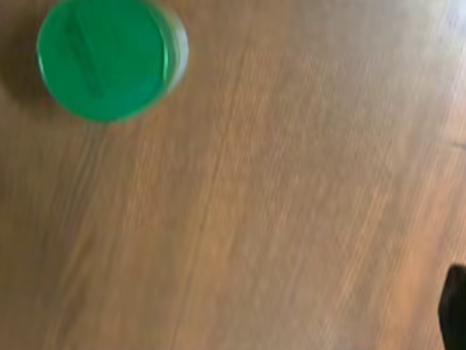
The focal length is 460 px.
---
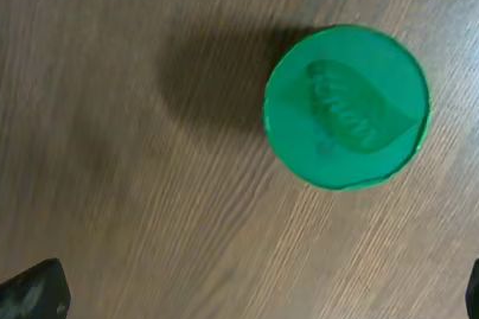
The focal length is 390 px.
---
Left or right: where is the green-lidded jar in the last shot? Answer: right
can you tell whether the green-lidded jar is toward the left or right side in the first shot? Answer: left
